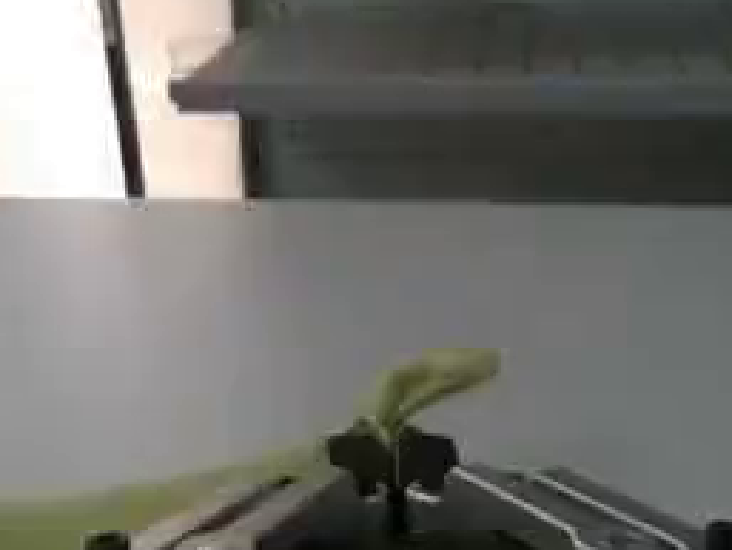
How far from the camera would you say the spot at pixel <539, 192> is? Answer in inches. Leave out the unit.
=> 57.9
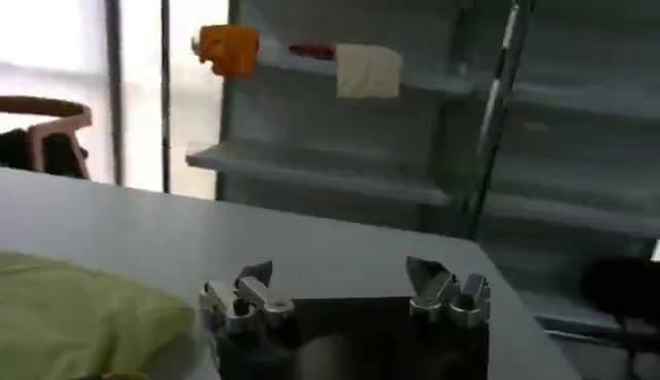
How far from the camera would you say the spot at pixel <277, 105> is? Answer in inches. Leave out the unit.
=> 58.8
